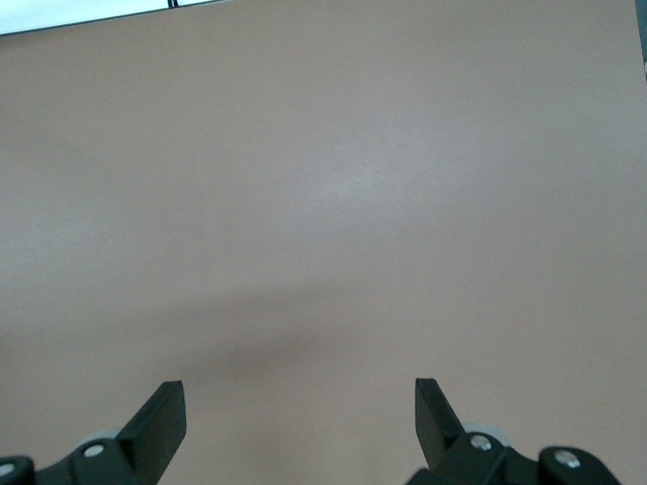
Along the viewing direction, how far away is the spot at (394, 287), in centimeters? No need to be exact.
~66 cm
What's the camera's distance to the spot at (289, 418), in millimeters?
~670 mm
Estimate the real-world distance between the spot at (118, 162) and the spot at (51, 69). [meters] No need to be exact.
~0.19 m
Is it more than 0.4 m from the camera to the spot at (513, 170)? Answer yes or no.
yes
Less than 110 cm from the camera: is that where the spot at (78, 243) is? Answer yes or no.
yes
